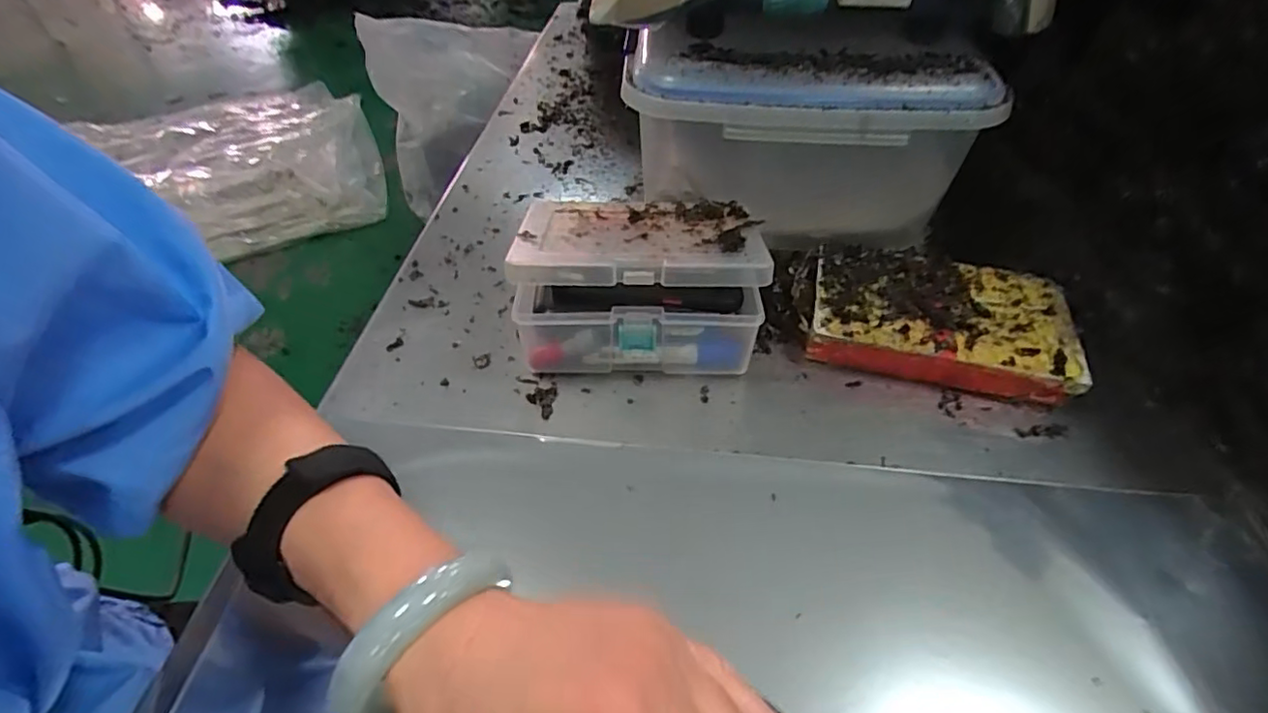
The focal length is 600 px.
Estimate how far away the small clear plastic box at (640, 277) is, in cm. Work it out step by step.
Endpoints: (504, 270), (774, 272)
Physical size: about 20.9 cm
Apparent size = sqrt((774 - 504)^2 + (272 - 270)^2) = 270 px
Distance = focal length * physical size / apparent size = 600 * 20.9 / 270 = 46.4 cm
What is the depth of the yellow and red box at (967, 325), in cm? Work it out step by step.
Endpoints: (805, 319), (1091, 374)
Physical size: about 23.0 cm
Apparent size = sqrt((1091 - 805)^2 + (374 - 319)^2) = 291 px
Distance = focal length * physical size / apparent size = 600 * 23.0 / 291 = 47.4 cm
